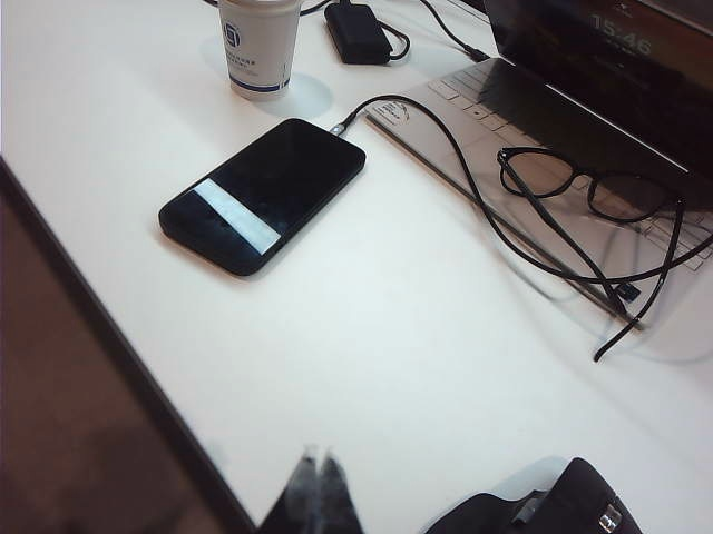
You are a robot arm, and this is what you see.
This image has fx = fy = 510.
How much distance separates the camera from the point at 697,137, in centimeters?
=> It's about 41.7 centimeters away.
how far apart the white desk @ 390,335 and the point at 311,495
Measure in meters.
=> About 0.107 meters apart.
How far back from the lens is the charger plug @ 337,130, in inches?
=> Its depth is about 17.3 inches.
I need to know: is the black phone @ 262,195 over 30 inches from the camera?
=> No
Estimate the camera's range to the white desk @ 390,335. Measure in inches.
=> About 12.6 inches from the camera.
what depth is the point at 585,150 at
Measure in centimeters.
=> 47.4 centimeters or so.
